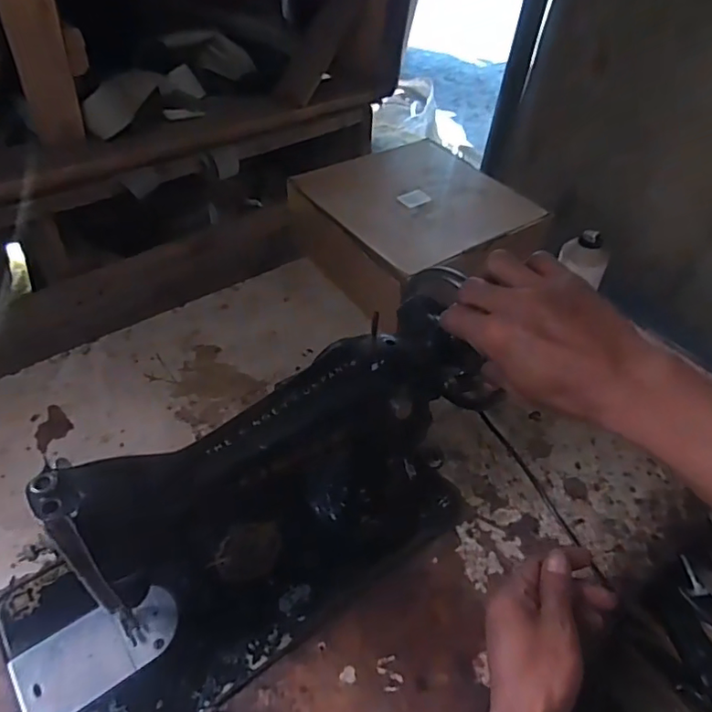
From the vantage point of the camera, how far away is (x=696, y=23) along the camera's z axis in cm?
63.1

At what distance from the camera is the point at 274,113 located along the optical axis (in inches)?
30.89

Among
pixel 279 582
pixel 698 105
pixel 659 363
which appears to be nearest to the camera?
pixel 659 363

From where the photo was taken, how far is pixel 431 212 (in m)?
0.694

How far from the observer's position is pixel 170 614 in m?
0.458

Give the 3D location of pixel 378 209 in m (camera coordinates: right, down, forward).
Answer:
(0.032, -0.189, 0.706)

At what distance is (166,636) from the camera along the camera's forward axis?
1.467 feet

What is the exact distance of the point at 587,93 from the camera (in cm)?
78.9

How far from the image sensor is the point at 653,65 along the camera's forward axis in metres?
0.694

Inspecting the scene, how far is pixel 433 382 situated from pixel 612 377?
0.160 metres

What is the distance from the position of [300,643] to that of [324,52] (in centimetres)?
79.0

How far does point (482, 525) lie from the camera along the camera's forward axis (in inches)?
20.32

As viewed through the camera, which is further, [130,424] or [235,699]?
[130,424]

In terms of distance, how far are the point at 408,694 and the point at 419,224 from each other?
499 millimetres

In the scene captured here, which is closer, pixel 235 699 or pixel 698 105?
pixel 235 699

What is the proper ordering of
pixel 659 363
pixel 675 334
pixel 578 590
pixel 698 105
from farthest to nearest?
pixel 675 334
pixel 698 105
pixel 578 590
pixel 659 363

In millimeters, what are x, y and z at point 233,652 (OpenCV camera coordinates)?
(-95, 234, 439)

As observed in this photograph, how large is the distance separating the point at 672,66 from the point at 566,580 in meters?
0.648

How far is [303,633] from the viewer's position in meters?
0.451

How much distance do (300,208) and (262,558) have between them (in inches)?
17.74

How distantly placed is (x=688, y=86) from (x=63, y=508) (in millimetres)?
796

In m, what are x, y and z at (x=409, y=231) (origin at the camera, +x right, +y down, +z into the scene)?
(0.069, -0.153, 0.671)

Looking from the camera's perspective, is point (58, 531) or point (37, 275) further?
point (37, 275)
